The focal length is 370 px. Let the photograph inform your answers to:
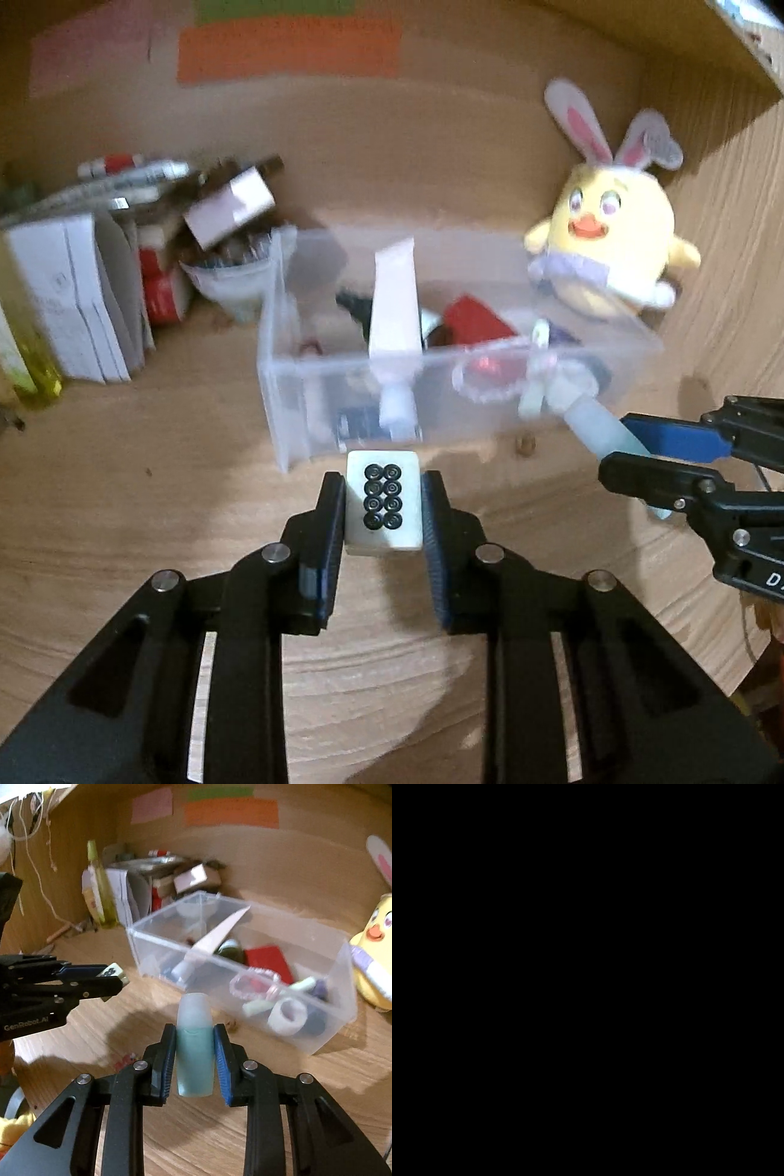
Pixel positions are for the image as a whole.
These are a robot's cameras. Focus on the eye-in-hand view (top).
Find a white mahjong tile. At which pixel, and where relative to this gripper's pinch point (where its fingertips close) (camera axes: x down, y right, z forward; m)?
[382, 500], offset (0.001, 0.000, -0.014)

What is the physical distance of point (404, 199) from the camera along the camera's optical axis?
0.36 meters

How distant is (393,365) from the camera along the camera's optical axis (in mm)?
164

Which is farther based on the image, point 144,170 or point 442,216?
point 442,216

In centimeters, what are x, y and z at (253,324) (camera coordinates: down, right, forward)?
(-5.8, -11.9, 29.9)

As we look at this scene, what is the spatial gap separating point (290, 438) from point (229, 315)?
174 mm

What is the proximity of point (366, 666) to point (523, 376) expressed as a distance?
166 mm

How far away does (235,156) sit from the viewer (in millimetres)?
279

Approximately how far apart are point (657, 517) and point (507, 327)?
0.19m

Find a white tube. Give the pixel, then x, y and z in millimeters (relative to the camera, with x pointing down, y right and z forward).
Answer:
(394, 301), at (-61, 2, 245)

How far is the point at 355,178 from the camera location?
13.00 inches

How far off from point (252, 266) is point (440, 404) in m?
0.18

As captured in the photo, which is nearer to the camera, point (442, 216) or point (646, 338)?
point (646, 338)

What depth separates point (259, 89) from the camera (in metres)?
0.24

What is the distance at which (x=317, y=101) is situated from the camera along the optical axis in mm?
263

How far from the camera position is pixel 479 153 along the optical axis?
33.6cm

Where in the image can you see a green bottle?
(3, 290)

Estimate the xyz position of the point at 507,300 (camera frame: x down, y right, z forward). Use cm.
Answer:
(-9.1, 11.6, 35.1)

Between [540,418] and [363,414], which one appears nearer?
[363,414]

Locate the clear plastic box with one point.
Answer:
(287,367)

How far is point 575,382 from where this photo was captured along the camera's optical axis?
0.693 feet
